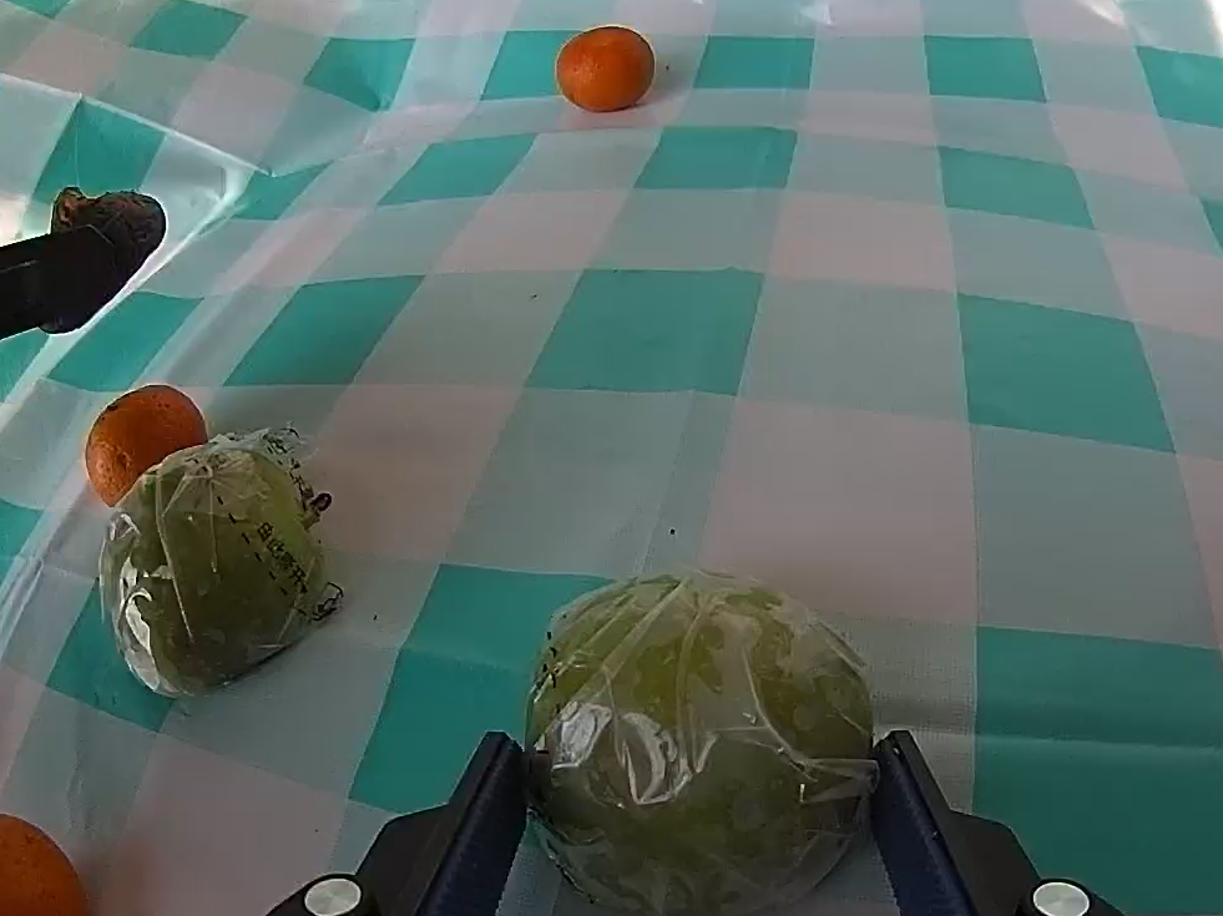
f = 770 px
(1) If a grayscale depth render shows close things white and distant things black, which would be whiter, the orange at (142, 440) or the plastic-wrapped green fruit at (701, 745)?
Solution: the plastic-wrapped green fruit
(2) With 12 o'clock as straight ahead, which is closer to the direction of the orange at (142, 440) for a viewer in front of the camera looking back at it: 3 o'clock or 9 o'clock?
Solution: 3 o'clock
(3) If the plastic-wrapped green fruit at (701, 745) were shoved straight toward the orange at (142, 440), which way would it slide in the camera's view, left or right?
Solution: left
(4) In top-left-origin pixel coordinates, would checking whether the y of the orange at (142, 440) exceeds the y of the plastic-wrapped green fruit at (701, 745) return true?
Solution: no
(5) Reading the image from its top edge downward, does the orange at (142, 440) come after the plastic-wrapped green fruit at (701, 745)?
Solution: no
